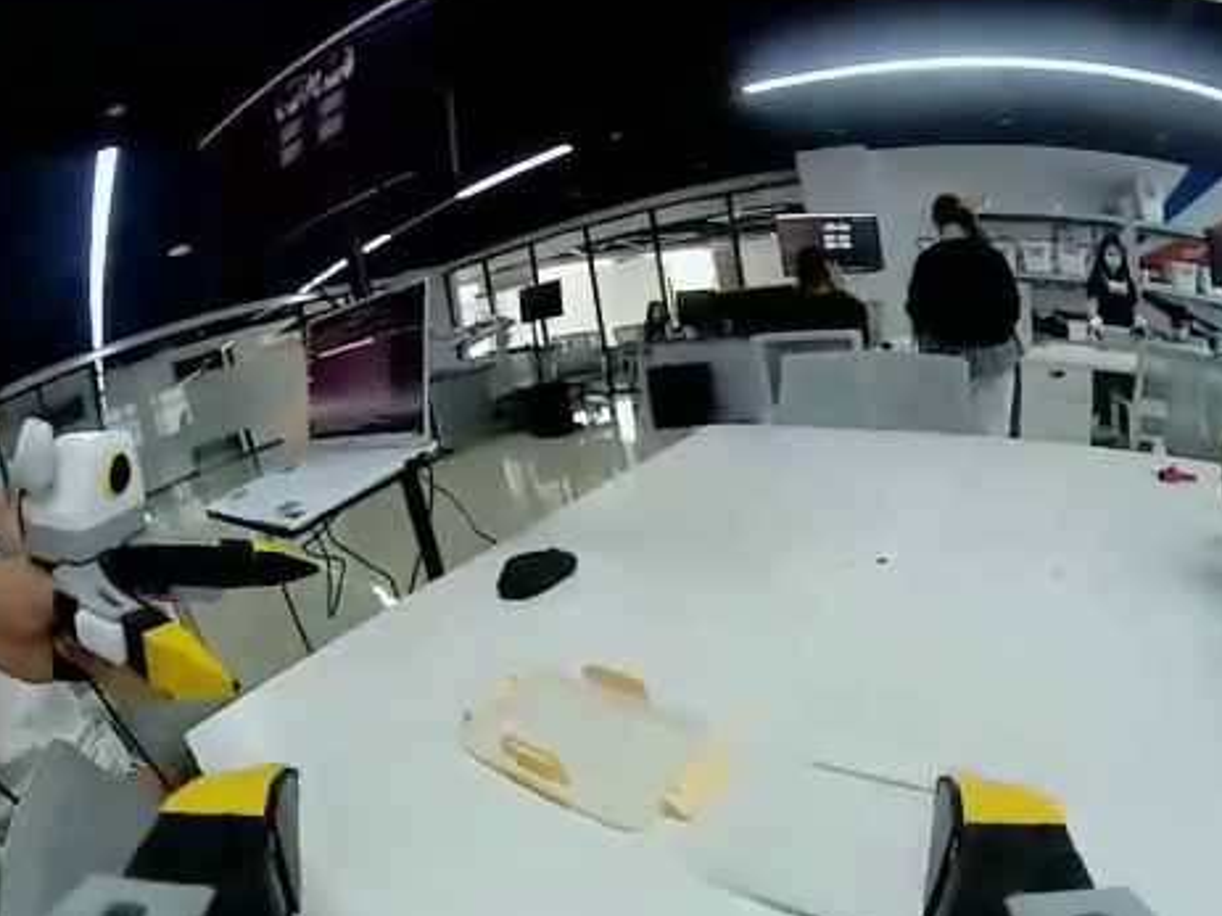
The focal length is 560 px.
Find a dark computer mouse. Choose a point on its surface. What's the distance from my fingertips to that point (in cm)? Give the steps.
Where the fingertips would meet: pixel (651, 736), depth ≈ 12.8 cm
Dark computer mouse: pixel (529, 574), depth ≈ 63.0 cm
Ahead = object depth - fingertip depth = 63.0 - 12.8 = 50.2 cm
Right of the fingertips ≈ -9.9 cm
Down from the fingertips ≈ 1.9 cm
Distance = √(ahead² + right² + down²) = √(50.2² + (-9.9)² + 1.9²) = 51.2 cm
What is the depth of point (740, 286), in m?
5.082
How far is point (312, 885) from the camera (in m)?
0.263
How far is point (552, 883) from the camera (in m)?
0.270
